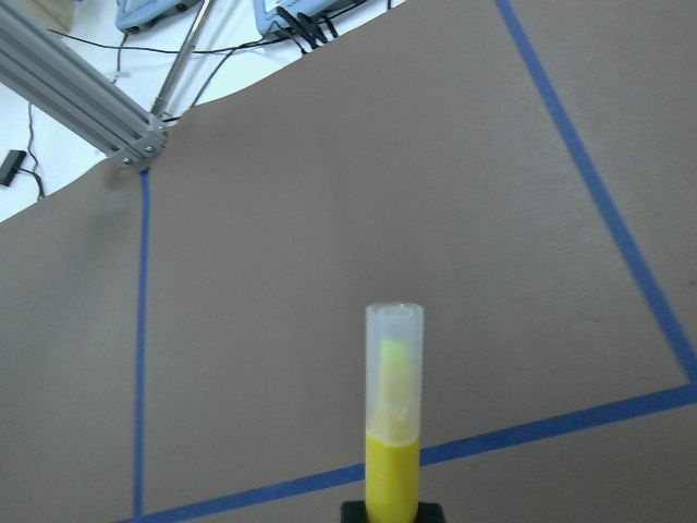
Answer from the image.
> If you measured straight from the spot at (312, 469) to the spot at (199, 377) with a ruler, what would you get, in m? A rough figure will do.
0.13 m.
> From where this photo was taken, how far away is the spot at (199, 377), in m? A rough figure will do.
0.41 m.
> How far is the spot at (230, 421) from me, looking through this camera, in m? A rough figure will do.
0.38 m.
> what is distance of the spot at (312, 469) to the camera
Report lengths in m. A rough figure will do.
0.34 m.
> The spot at (613, 119) and the spot at (102, 260): which one is nearer to the camera?
The spot at (613, 119).
